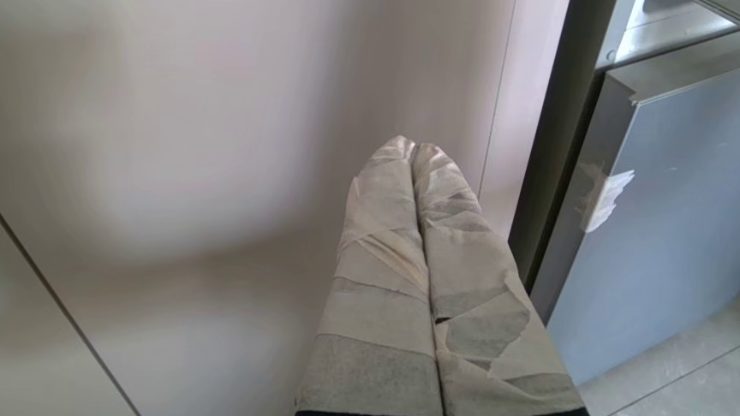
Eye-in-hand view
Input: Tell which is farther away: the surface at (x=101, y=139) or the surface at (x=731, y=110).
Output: the surface at (x=731, y=110)
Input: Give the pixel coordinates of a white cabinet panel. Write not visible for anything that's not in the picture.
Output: (x=155, y=91)
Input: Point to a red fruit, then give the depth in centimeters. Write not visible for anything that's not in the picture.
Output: not visible
